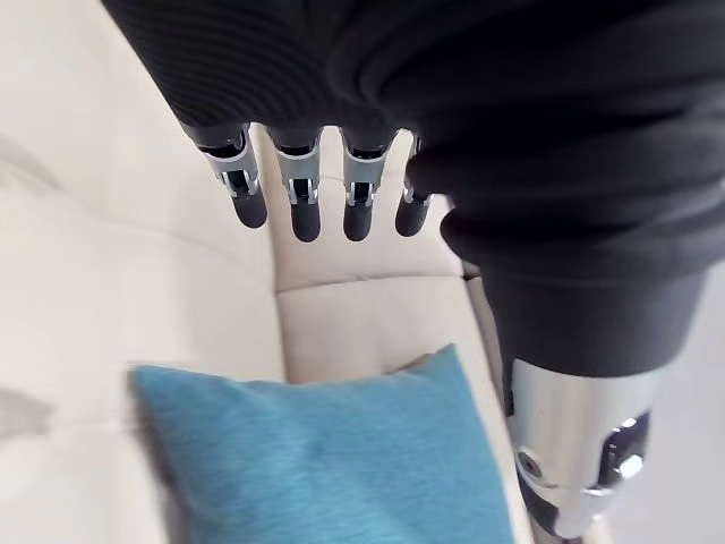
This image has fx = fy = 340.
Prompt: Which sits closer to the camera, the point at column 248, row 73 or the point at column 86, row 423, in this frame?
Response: point at column 248, row 73

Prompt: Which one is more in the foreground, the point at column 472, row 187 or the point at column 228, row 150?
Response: point at column 472, row 187

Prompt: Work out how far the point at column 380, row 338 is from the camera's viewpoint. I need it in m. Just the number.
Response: 0.525

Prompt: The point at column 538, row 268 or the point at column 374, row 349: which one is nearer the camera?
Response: point at column 538, row 268

